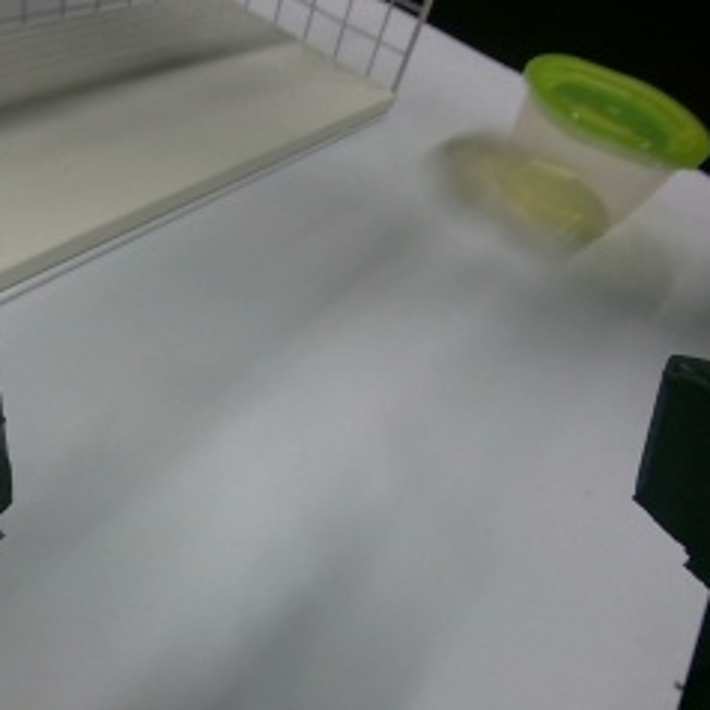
Width of the translucent tub please.
A: 8.0 cm
B: 4.7 cm
A
Work out how far the translucent tub is from the camera's viewpoint.
A: 350.7 cm
B: 161.3 cm
C: 74.2 cm
D: 34.1 cm
D
